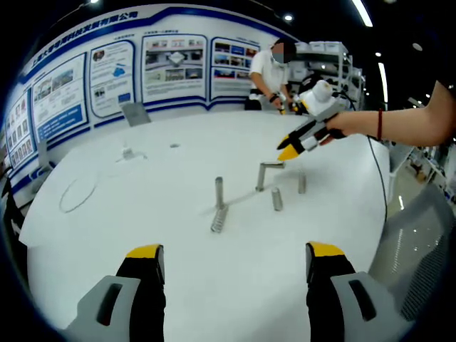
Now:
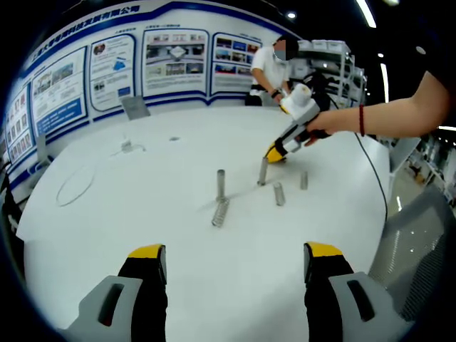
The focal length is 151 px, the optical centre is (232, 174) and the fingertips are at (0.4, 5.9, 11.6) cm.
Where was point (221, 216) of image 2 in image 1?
[220, 222]
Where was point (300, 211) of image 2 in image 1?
[299, 216]
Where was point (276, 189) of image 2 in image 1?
[274, 194]
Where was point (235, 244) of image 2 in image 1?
[234, 248]
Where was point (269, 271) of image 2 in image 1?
[268, 274]
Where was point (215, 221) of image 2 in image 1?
[214, 227]
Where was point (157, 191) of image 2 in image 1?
[158, 198]
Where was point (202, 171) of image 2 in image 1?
[201, 178]
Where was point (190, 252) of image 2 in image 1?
[190, 257]
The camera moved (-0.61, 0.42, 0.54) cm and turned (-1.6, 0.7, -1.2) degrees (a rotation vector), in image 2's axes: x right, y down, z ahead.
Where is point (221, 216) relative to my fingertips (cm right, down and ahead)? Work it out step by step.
Same point in image 1: (220, 222)
Lens distortion: small
Corrected for the turn = (220, 222) rotated by (1.6, -0.7, 1.2) degrees = (217, 217)
Shift in x = 217 - 221 = -4 px, too small to triangulate
Depth by eye: about 21.9 cm
Right of the camera = (x - centre x) * depth / focal length = (221 - 232) * 21.9 / 151 = -1.6 cm
Down from the camera = (y - centre y) * depth / focal length = (216 - 174) * 21.9 / 151 = 6.1 cm
From the fingertips = (right, down, depth) - fingertips = (-1.6, 6.1, 21.9) - (0.4, 5.9, 11.6) = (-2.0, 0.2, 10.3) cm
Between the fingers? no
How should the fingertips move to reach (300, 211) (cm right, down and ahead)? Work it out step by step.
Same point in image 1: (299, 216)
Lens distortion: small
Corrected for the turn = (299, 216) rotated by (1.6, -0.7, 1.2) degrees = (295, 213)
Shift in x = 295 - 300 = -5 px, too small to triangulate
Depth by eye: about 23.6 cm
Right of the camera: about 11.7 cm
Down from the camera: about 6.4 cm
From the fingertips = (right, down, depth) - fingertips = (11.7, 6.4, 23.6) - (0.4, 5.9, 11.6) = (11.3, 0.5, 12.0) cm
Between the fingers? no
